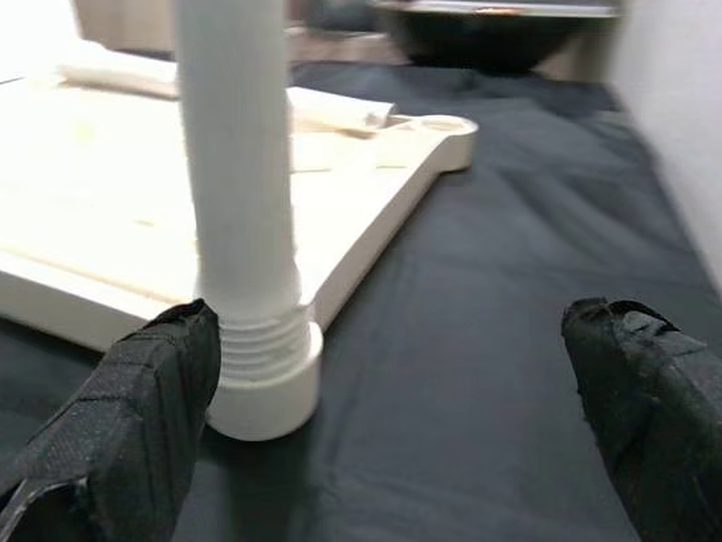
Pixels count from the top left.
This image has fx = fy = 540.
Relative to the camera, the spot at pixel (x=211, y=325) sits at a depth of 0.100 metres.
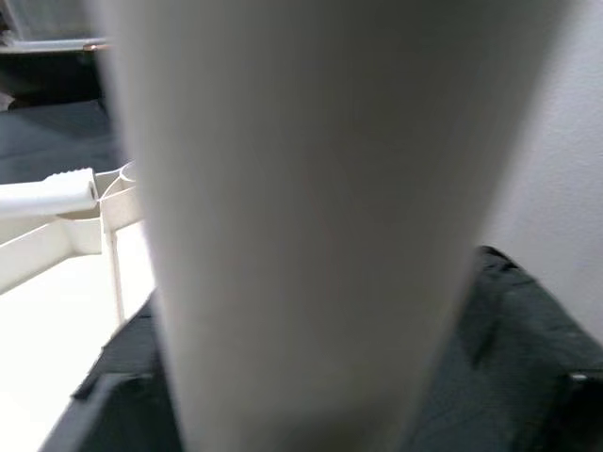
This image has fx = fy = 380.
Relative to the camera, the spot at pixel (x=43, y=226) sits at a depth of 0.298 metres.
